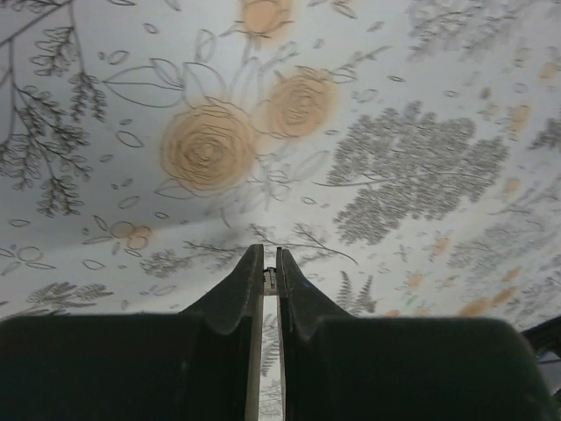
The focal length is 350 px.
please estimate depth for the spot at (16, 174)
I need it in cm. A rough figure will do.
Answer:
12 centimetres.
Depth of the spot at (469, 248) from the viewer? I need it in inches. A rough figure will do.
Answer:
10 inches.
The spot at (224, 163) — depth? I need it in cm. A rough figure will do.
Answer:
15 centimetres.
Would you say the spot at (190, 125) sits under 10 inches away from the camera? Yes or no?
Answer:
Yes.
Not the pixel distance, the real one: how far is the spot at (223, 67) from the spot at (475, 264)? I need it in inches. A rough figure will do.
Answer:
10 inches.
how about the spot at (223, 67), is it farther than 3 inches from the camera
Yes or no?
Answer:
Yes.
